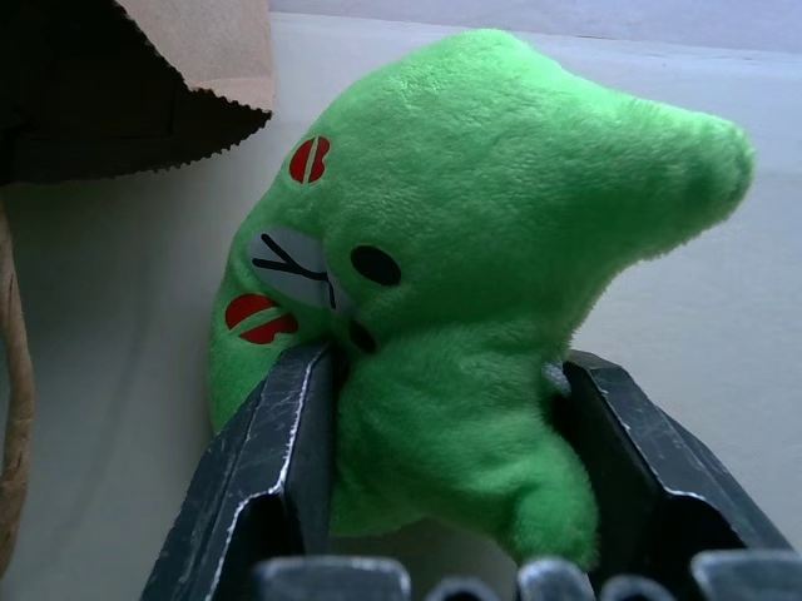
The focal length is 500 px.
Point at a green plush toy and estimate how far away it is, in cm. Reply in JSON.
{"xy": [465, 251], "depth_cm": 7.2}
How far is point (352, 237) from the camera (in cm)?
8.0
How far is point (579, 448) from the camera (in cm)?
7.5
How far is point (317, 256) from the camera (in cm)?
9.0
